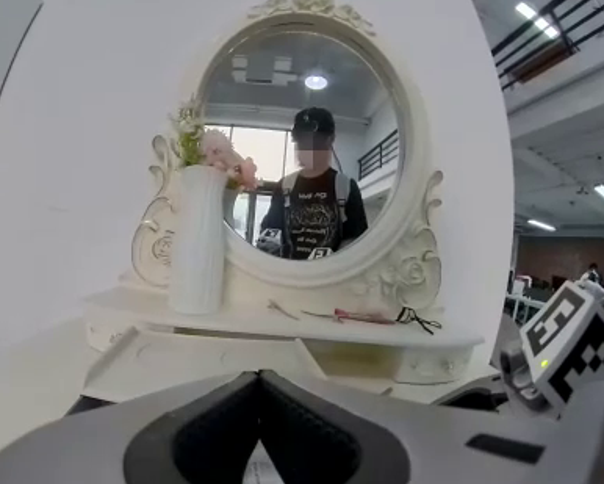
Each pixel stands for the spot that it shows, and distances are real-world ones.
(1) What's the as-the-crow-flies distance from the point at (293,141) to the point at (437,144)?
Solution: 33.3 cm
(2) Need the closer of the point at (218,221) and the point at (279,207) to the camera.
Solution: the point at (218,221)
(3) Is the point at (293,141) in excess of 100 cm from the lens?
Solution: no
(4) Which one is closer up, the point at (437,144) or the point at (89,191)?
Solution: the point at (89,191)
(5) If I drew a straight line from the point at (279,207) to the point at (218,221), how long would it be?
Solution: 17.0 cm
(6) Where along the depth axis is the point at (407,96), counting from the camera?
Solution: 48.5 cm
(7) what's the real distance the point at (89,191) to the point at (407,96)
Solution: 73.8 cm
